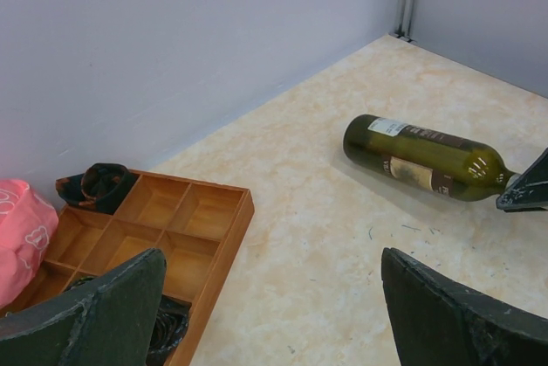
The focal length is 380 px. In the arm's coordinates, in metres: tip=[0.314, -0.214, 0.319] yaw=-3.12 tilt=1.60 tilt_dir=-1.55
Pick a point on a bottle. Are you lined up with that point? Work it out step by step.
Bottle: at (435, 161)
Going straight down, the gripper lands: below the picture
Offset right in the picture ~ 0.173 m
Offset up in the picture ~ 0.270 m
Picture right, in the arm's axes = (cos(yaw), sin(yaw)) = (cos(-3.12), sin(-3.12)) = (-1.000, -0.022)
Picture up, in the arm's axes = (-sin(yaw), cos(yaw)) = (0.022, -1.000)
Move = offset right * picture right + offset up * picture up = 0.173 * (-1.000, -0.022) + 0.270 * (0.022, -1.000) = (-0.167, -0.274) m
Goal = tip + move = (0.314, -0.214) + (-0.167, -0.274) = (0.147, -0.488) m
Length of the move = sqrt((-0.167)**2 + (-0.274)**2) = 0.321 m
Lined up (within 0.02 m)? 0.321 >= 0.02, so no
